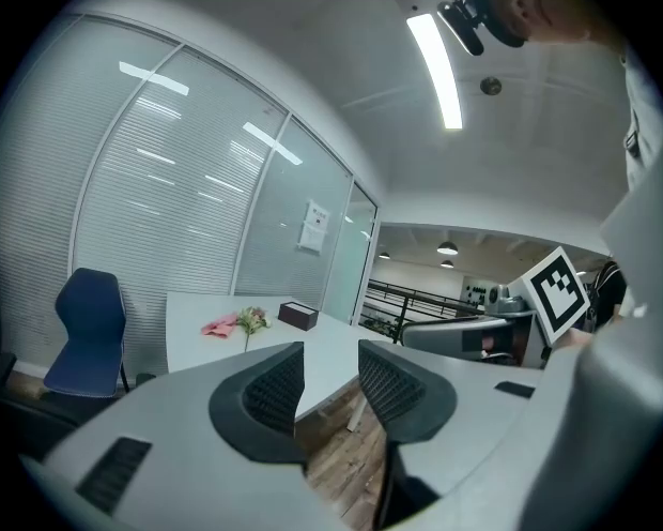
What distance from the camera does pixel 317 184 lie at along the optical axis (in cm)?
152.9

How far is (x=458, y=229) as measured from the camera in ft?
6.60

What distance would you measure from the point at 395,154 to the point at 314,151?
1.91 metres

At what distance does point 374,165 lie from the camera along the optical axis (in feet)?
7.54

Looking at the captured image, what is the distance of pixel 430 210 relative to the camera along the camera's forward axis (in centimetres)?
225.2

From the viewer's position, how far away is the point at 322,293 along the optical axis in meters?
1.88

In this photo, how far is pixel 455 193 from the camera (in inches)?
80.26

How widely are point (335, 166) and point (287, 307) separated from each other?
1.62 m

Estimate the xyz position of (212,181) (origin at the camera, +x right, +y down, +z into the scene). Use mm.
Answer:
(-767, -540, 830)

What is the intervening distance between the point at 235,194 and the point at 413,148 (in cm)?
280.0

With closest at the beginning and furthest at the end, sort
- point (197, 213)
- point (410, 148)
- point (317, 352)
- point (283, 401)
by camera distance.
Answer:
1. point (283, 401)
2. point (317, 352)
3. point (197, 213)
4. point (410, 148)

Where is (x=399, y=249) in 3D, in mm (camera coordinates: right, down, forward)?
(2217, -509, 5006)

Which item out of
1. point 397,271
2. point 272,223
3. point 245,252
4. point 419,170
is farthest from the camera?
point 397,271

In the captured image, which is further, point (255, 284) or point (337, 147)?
point (337, 147)

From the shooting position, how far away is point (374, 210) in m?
2.65

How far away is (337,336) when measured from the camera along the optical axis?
849 mm

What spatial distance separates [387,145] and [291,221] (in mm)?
2332

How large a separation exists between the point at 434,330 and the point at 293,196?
1465mm

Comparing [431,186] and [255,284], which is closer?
[255,284]

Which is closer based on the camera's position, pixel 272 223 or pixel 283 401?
pixel 283 401

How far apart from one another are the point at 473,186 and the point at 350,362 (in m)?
2.98

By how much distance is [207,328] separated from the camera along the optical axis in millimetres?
524

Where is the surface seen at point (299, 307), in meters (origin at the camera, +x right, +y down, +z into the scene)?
(-0.187, 0.250, 0.927)
